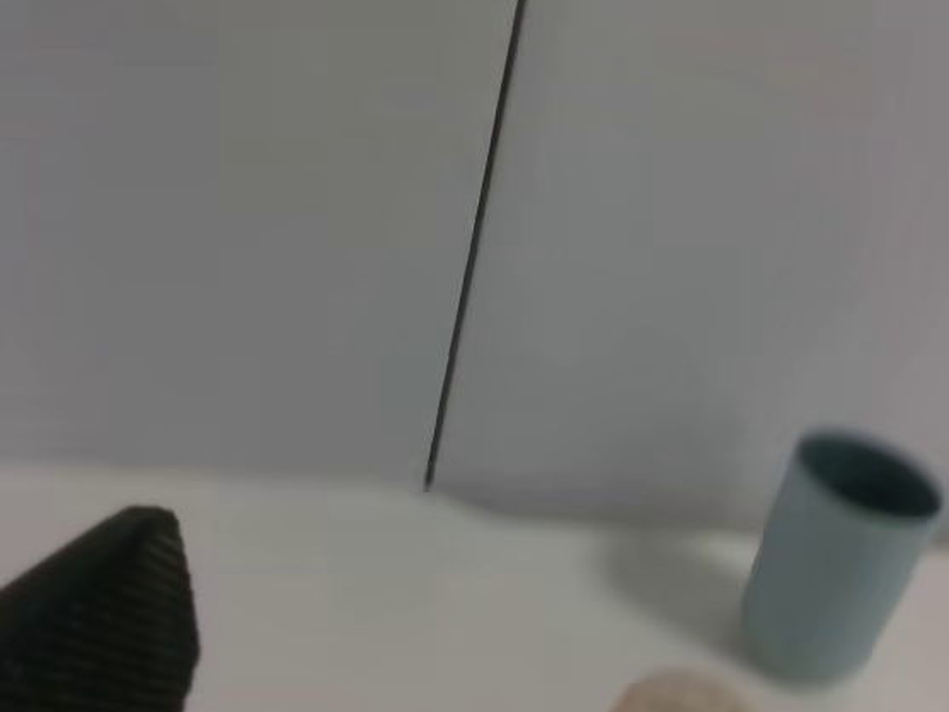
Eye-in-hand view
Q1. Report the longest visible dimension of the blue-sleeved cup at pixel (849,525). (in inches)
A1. 5

